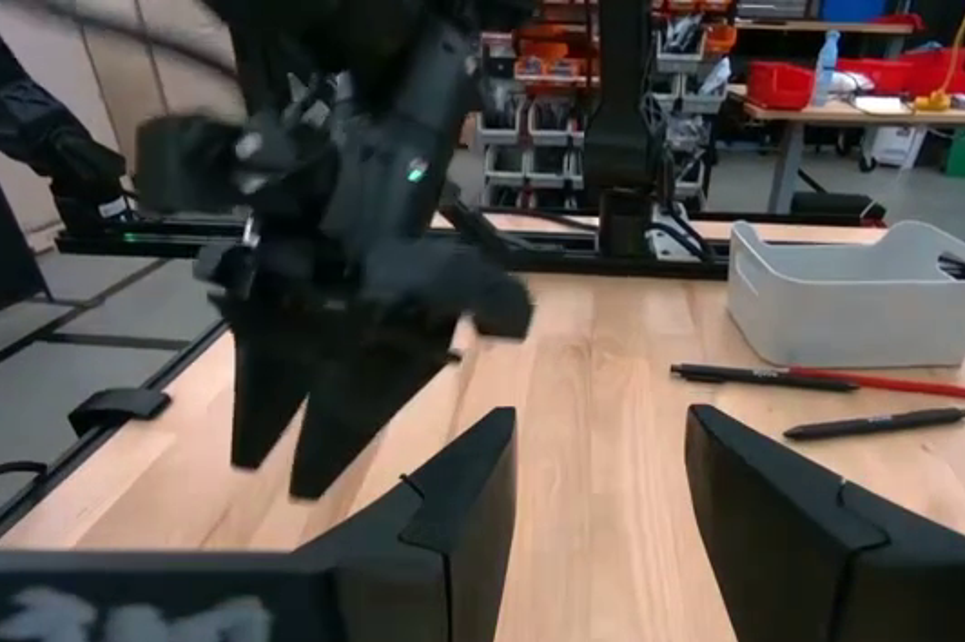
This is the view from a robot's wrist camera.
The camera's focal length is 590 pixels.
[request] How far is it, along the gripper's heading, from the fingertips to the white bin located at (837,305)?
[reply] 32.6 centimeters
[request] Check whether the white bin located at (837,305) lies right of the TCP. True or false?
[reply] true
[request] what's the forward distance to the black pen located at (945,416) from the fingertips along the gripper's axis
[reply] 27.3 centimeters
[request] What distance along the pointing axis separates the jaws from the red pencil located at (873,381)?
[reply] 31.6 centimeters
[request] Can you confirm the red pencil located at (873,381) lies to the right of the end effector? True or false?
[reply] true
[request] Estimate how far the black pen located at (945,416) sits to the left or right of the gripper tips.
[reply] right 27.7 centimeters
